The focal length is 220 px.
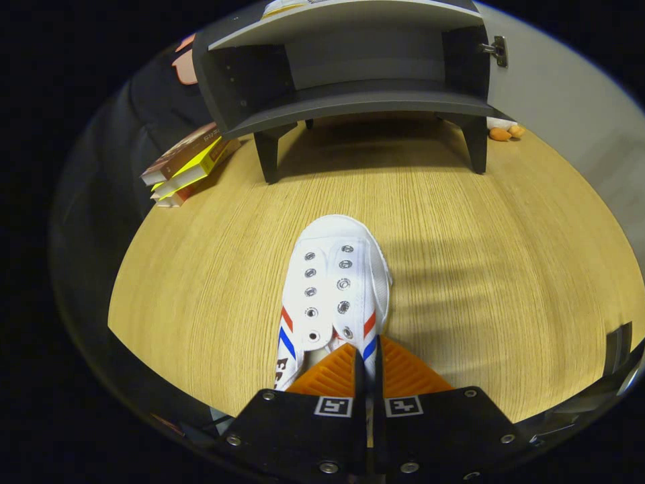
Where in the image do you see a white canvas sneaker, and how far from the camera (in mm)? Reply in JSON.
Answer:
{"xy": [336, 286], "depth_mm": 144}

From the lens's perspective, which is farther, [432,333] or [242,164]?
[242,164]

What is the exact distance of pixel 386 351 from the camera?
0.361 ft

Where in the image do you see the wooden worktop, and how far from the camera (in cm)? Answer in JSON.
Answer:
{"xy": [505, 268], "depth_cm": 16.0}

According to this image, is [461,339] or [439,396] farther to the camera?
[461,339]

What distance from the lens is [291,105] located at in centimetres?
24.9

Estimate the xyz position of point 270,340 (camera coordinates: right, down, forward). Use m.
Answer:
(-0.054, 0.104, 0.186)

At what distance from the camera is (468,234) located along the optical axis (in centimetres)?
19.5

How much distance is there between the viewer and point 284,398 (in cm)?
6.6

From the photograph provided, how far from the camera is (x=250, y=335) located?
0.194 meters

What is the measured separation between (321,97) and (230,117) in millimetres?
129

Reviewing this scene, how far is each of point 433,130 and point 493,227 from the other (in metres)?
0.290

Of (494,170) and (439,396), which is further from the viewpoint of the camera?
(494,170)

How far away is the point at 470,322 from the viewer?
14.4 centimetres

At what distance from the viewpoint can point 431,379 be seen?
7.5 centimetres

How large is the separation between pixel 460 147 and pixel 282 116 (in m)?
0.294

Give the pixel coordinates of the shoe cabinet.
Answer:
(345, 74)

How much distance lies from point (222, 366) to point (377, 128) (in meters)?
0.510

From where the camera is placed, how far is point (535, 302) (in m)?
0.128

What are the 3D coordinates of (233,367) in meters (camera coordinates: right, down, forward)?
(-0.101, 0.142, 0.179)

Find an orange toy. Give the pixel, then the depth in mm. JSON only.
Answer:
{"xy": [505, 132], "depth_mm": 273}
